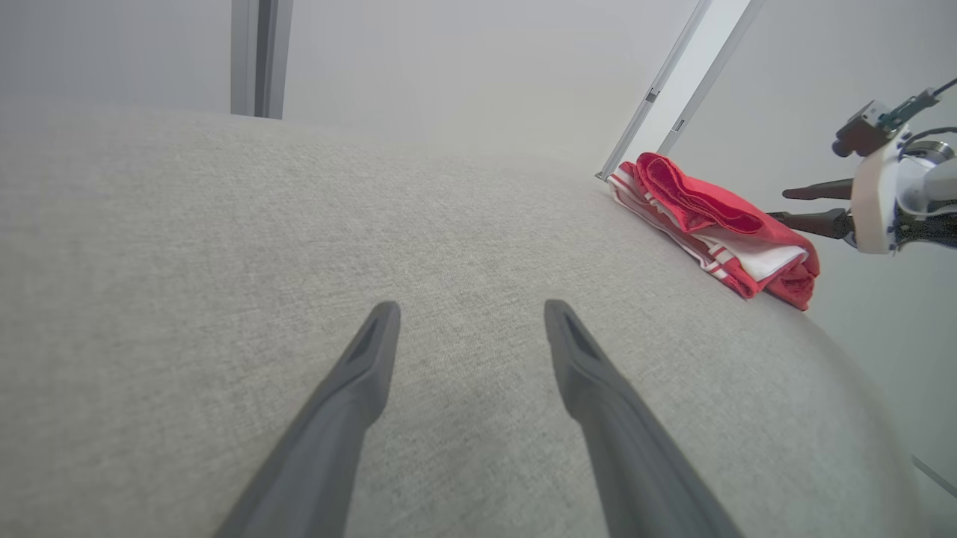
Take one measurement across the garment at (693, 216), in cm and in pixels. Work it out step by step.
Actual size ≈ 22.4 cm
Edges: (617, 169), (812, 291)
Size in the image = √((812 - 617)² + (291 - 169)²) = 230 px
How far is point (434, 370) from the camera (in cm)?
12.1
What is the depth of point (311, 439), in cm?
6.5
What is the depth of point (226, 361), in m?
0.097
